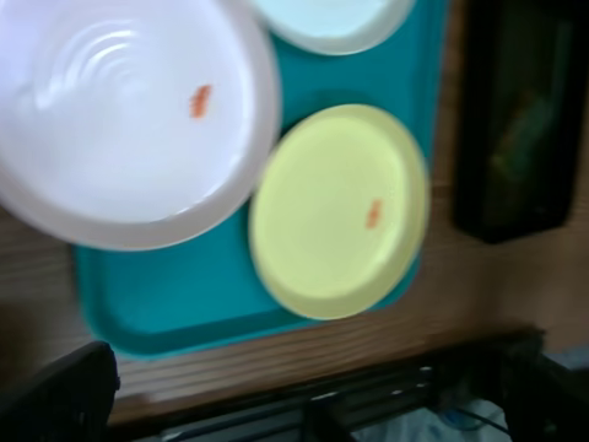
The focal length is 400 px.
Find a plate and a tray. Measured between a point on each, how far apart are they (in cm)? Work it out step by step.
Plate: pixel (340, 201), depth: about 35.8 cm
Tray: pixel (177, 300), depth: about 29.8 cm
Difference across the image: about 14.8 cm
Depth difference = 35.8 - 29.8 = 6.0 cm
Total distance = sqrt(difference across the image^2 + depth difference^2) = sqrt(14.8^2 + 6.0^2) = 16.0 cm
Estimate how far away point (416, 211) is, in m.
0.394
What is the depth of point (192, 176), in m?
0.276
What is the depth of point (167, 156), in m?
0.266
